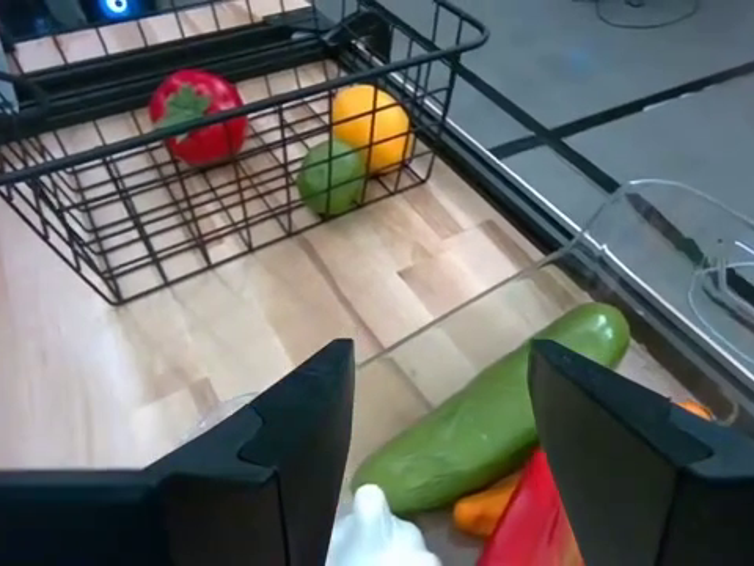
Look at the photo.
The answer for where the red pepper located at (531, 541) is vertically in the image relative to the cucumber located at (473, 439) is down.
The direction the red pepper located at (531, 541) must move sideways to be horizontally centred in the image is left.
To avoid the cucumber located at (473, 439), the gripper should sidestep left.
